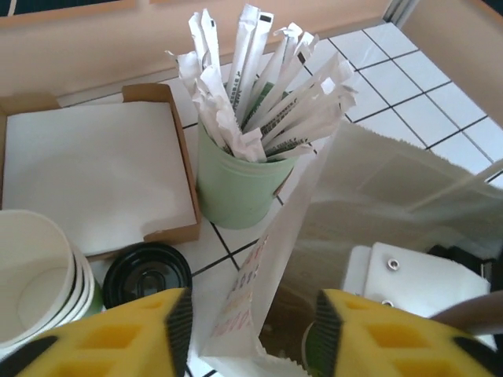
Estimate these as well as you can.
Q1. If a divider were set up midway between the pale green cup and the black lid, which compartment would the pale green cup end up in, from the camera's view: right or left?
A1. right

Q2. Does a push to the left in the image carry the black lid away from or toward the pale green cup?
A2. away from

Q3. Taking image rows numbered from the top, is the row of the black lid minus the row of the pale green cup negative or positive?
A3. positive

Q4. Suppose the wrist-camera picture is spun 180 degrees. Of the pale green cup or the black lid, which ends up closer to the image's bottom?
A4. the pale green cup

